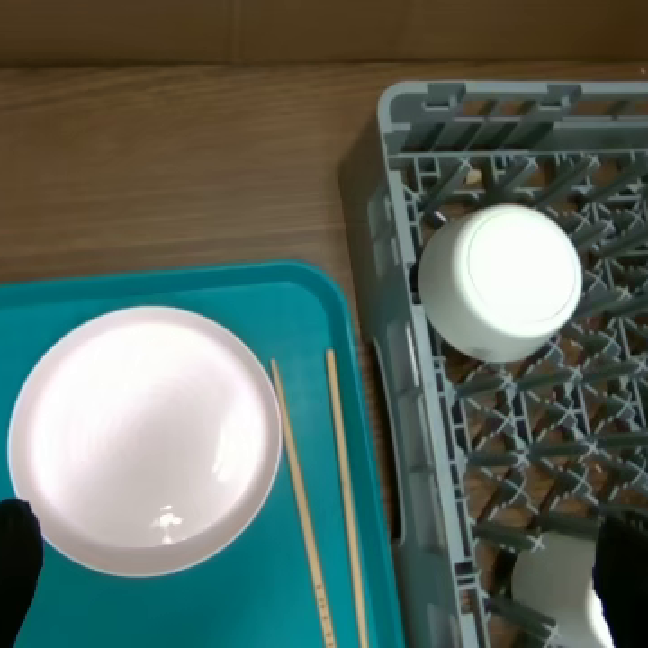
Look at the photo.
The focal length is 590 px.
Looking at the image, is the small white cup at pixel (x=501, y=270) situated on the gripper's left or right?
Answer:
Right
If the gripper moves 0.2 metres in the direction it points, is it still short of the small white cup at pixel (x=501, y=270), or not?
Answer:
Yes
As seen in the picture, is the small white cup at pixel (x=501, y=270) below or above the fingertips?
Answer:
Above
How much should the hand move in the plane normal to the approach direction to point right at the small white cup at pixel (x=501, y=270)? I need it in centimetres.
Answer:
Right: 12.3 centimetres, down: 7.0 centimetres
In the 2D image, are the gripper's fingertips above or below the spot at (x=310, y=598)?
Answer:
Above
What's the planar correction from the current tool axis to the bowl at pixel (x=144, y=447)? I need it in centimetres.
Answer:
Left: 12.7 centimetres, down: 19.4 centimetres
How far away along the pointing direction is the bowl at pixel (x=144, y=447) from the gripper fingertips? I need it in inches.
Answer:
10.7 inches
